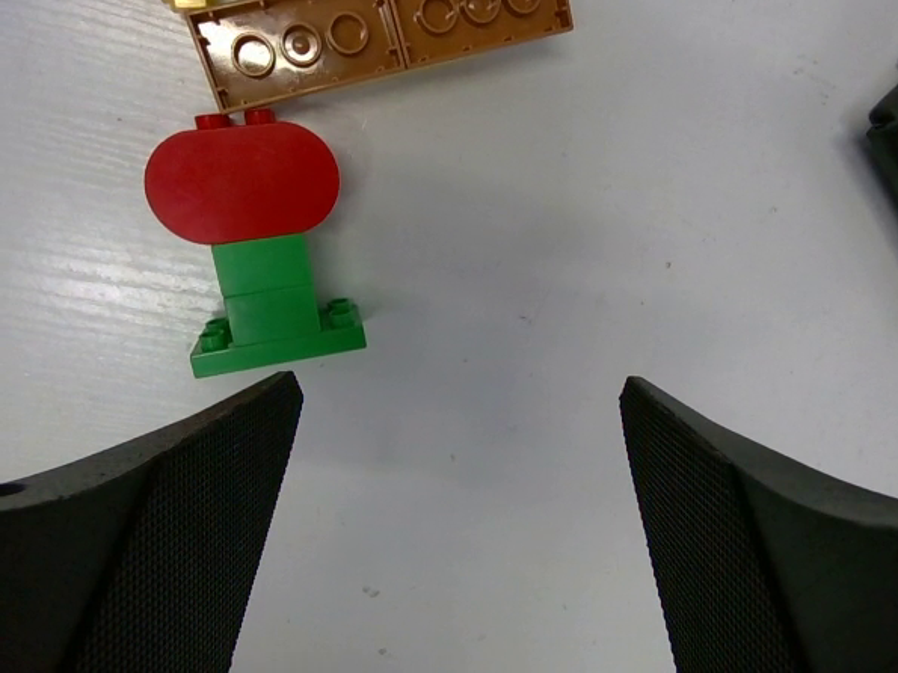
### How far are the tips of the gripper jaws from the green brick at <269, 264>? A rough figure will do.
0.10 m.

